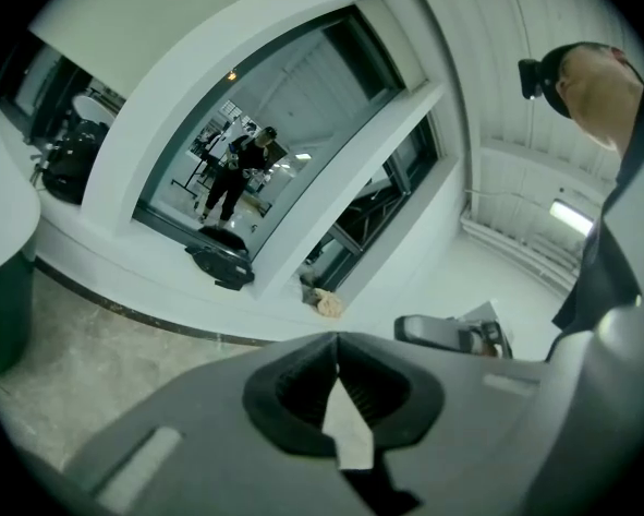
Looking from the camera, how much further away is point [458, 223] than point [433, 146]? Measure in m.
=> Something like 0.71 m.
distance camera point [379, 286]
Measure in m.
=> About 1.51 m from the camera.
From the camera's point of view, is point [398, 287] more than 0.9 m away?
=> yes
